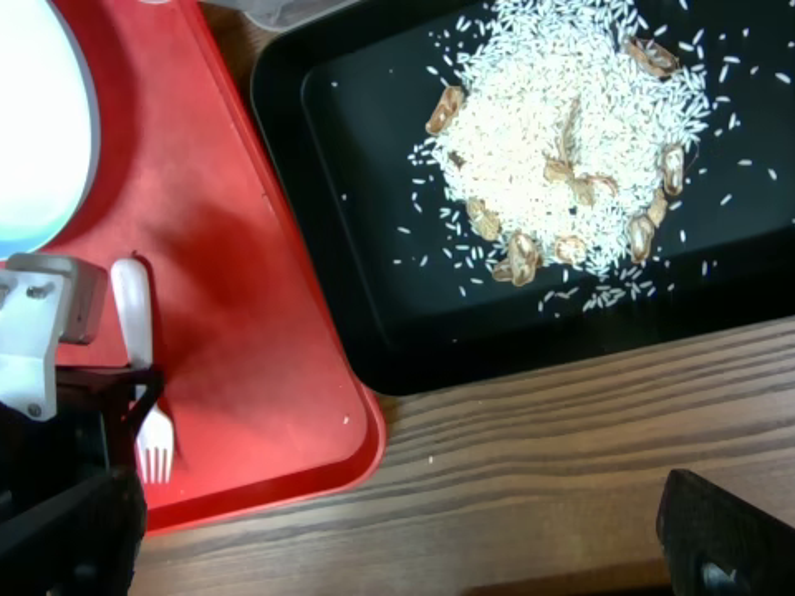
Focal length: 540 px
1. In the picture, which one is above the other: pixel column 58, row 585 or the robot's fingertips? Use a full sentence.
The robot's fingertips appear above pixel column 58, row 585 in the picture.
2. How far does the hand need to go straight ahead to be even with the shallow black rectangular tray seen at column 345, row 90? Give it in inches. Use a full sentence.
The forward distance from the fingertips along the gripper's pointing direction to the shallow black rectangular tray seen at column 345, row 90 is 8.9 in.
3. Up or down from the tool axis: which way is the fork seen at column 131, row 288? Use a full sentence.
To aim directly at the fork seen at column 131, row 288, the end effector must shift, in its own frame, down.
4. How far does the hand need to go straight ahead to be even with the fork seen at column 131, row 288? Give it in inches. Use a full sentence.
The forward distance from the fingertips along the gripper's pointing direction to the fork seen at column 131, row 288 is 9.2 in.
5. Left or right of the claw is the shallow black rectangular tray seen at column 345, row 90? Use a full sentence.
Horizontally, the shallow black rectangular tray seen at column 345, row 90 is offset from the gripper to the left.
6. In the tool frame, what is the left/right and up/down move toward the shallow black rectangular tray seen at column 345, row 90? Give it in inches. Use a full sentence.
Aligning the claw with the shallow black rectangular tray seen at column 345, row 90 in the gripper's own frame takes 1.2 in left and 2.1 in up.
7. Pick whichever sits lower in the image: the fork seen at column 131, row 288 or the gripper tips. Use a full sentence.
The gripper tips are lower in the image.
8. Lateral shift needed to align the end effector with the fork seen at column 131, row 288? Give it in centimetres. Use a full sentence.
In the left-right direction, the fork seen at column 131, row 288 is displaced from the claw by 17.0 cm left.
